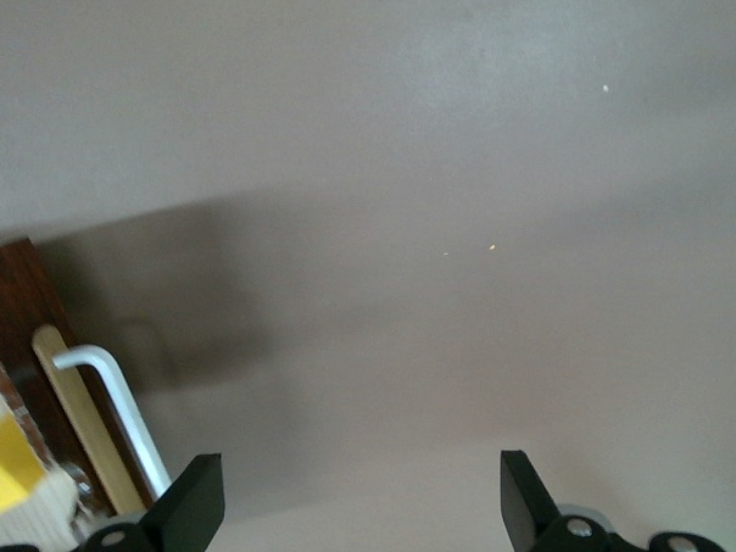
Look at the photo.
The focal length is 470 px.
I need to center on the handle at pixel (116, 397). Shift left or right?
From what I can see, left.
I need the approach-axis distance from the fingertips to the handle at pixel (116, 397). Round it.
Around 16 centimetres to go.
